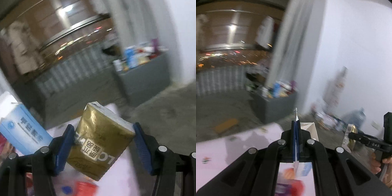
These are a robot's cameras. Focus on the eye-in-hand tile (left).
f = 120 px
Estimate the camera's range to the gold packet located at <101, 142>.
4.1 inches
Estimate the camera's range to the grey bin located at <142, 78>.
38.9 inches
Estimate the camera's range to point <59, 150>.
3.1 inches
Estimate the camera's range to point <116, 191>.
8.3 inches
